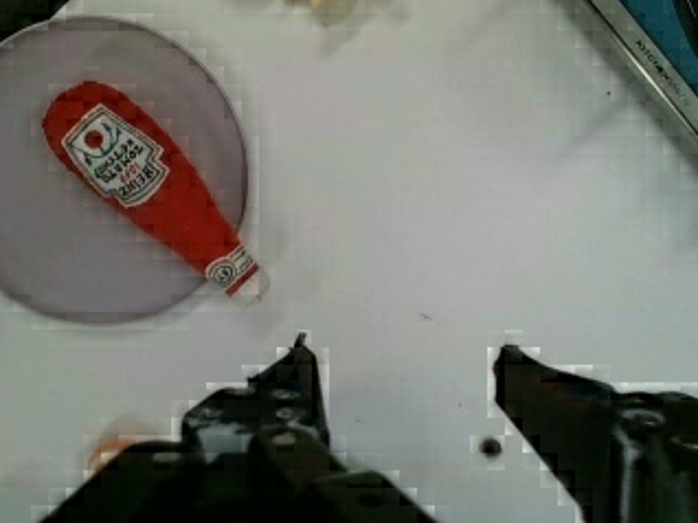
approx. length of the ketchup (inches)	8.3
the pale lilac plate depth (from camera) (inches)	20.9
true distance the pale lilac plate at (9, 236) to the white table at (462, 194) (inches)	14.1
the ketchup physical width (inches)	2.4
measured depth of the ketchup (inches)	19.6
